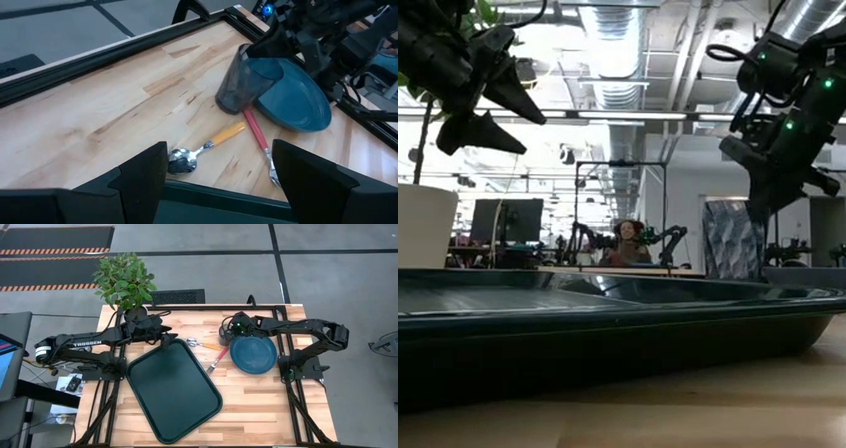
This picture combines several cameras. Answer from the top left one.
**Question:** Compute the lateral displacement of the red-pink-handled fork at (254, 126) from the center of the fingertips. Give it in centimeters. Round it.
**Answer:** Right: 10 cm

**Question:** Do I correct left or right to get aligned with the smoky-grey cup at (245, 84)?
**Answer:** Right

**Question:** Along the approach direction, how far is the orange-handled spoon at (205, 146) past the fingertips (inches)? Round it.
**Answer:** 8 in

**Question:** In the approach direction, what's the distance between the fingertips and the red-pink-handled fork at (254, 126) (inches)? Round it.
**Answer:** 11 in

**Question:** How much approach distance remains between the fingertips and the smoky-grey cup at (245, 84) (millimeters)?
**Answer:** 243 mm

